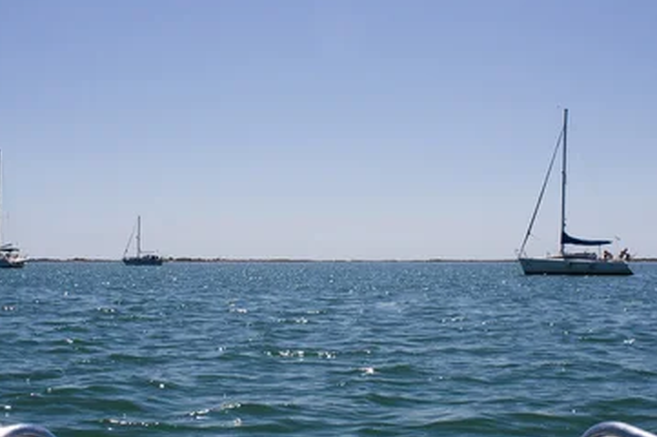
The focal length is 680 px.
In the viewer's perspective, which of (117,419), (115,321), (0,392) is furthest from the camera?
(115,321)

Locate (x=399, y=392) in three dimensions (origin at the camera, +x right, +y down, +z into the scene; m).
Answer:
(0.89, 2.19, 8.48)

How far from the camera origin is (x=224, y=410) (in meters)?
7.41

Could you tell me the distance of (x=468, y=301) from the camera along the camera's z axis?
28329 mm

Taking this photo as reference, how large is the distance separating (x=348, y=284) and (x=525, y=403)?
4129 centimetres

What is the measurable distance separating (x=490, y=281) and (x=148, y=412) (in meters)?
49.7

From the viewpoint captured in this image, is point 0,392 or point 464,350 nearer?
point 0,392

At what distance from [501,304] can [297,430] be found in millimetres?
20610

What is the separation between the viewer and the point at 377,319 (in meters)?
19.7

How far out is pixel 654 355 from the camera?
11801mm

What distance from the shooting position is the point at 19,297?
29.7 metres

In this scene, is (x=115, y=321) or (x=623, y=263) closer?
(x=115, y=321)

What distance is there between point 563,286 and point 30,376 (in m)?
36.6

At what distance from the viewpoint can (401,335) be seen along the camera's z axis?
49.4 feet

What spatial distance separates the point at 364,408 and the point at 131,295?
89.6 ft

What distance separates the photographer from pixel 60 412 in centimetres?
723

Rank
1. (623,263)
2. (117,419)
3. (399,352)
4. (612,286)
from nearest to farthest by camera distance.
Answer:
(117,419) → (399,352) → (612,286) → (623,263)

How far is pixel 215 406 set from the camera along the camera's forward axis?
299 inches

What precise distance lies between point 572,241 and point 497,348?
4179 centimetres

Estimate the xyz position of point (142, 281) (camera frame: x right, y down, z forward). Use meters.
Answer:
(-15.67, 5.36, 57.47)

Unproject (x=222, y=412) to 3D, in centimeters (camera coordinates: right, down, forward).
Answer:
(-114, 211, 733)

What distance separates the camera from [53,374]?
957cm
